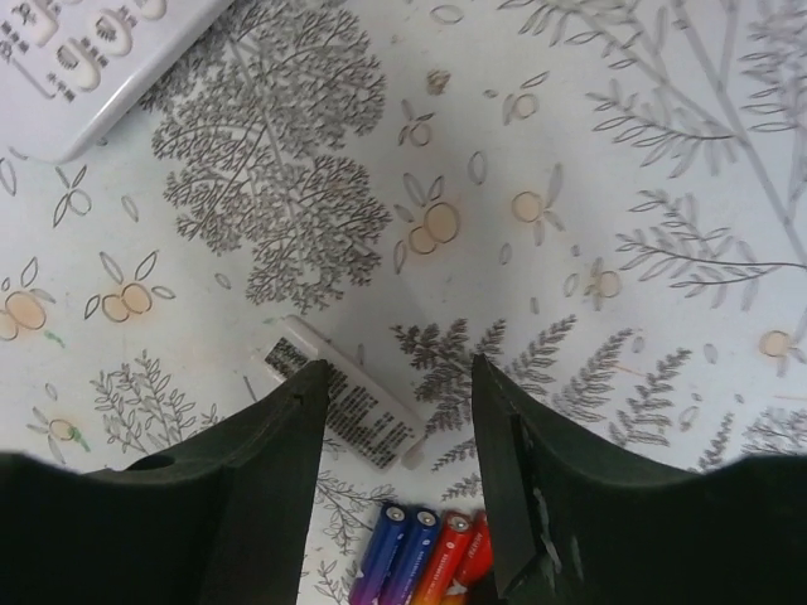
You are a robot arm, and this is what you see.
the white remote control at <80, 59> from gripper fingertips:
4.3 in
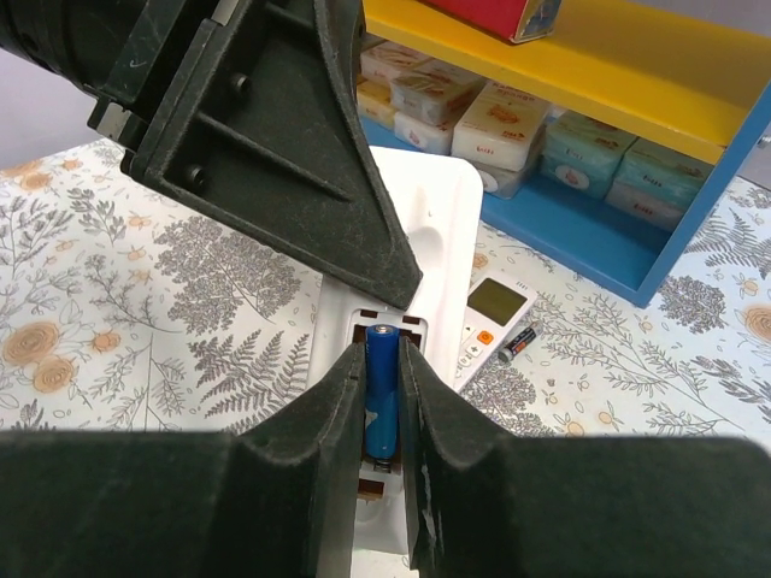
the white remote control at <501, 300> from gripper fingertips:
8.9 in
